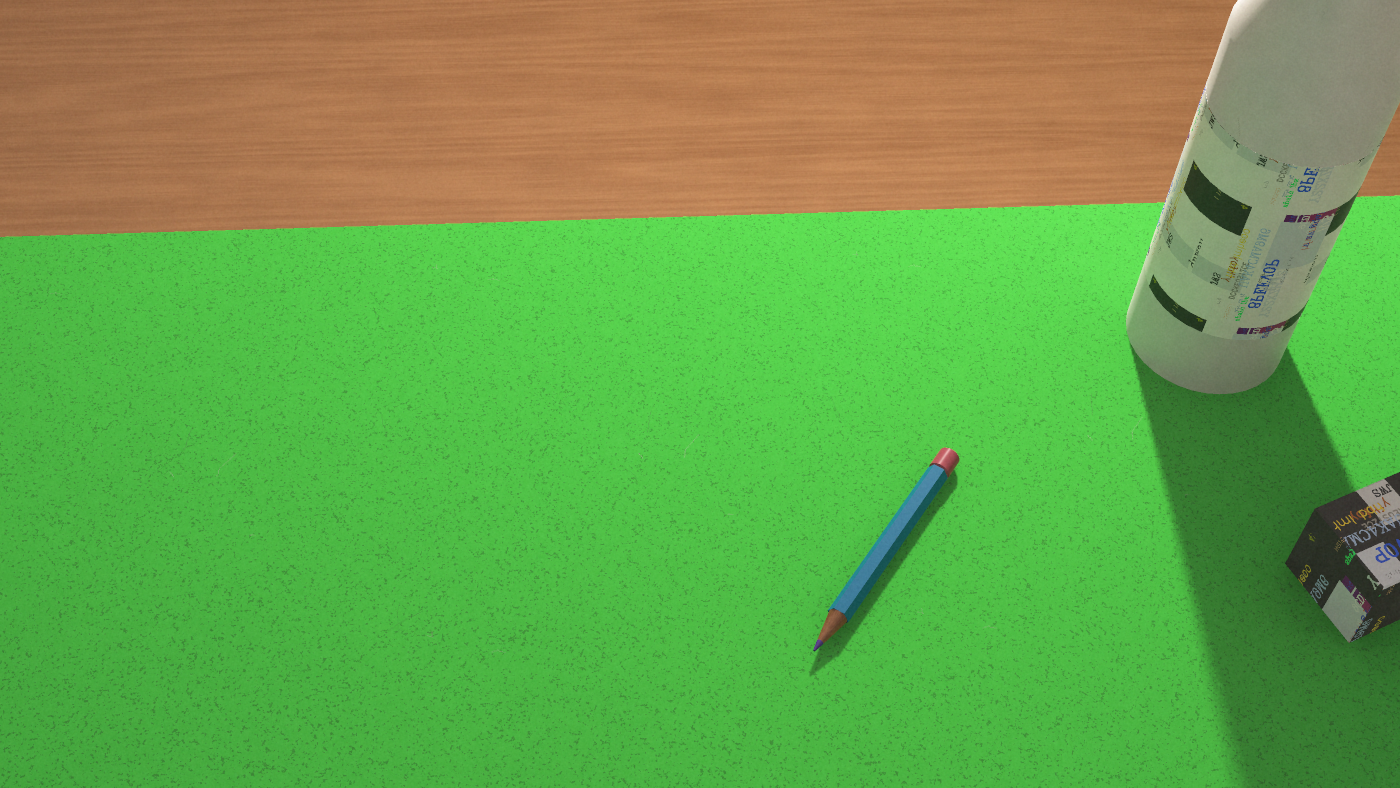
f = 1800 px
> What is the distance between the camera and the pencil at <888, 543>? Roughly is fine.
I'd say 31 inches.
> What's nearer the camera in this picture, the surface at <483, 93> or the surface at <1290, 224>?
The surface at <1290, 224> is closest.
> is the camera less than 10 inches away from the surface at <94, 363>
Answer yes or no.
No
